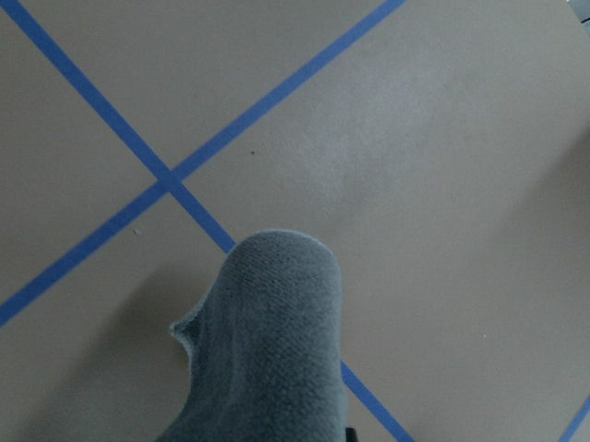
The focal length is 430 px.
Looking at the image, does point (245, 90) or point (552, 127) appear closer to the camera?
point (245, 90)

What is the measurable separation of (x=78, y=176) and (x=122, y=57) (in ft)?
0.270

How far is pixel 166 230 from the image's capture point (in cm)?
28.1

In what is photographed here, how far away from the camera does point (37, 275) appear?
256 millimetres

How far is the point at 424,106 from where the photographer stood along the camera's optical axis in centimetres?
35.1

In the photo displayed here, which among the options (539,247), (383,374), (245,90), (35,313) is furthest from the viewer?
(539,247)

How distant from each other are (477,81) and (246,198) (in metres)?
0.229

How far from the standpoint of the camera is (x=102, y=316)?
267mm

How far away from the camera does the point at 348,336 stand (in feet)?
1.054

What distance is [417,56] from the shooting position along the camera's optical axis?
13.80 inches

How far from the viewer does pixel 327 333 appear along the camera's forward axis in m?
0.168

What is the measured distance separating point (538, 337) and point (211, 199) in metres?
0.314

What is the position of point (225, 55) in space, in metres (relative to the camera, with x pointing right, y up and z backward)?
(-0.050, 0.115, -0.299)

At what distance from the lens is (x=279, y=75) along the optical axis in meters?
0.311

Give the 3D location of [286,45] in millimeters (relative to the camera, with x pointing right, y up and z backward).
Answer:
(-7, 128, -314)

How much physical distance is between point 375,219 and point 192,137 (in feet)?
0.492

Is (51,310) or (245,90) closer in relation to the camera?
(51,310)

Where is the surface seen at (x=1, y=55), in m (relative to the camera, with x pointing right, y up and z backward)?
(-0.177, 0.099, -0.255)

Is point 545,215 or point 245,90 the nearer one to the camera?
point 245,90

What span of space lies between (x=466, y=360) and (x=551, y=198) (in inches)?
6.68

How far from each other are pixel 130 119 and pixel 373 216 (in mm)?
188

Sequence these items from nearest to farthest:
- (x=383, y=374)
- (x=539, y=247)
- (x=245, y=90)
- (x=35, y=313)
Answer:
(x=35, y=313), (x=245, y=90), (x=383, y=374), (x=539, y=247)

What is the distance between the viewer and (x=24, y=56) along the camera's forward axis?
10.18 inches
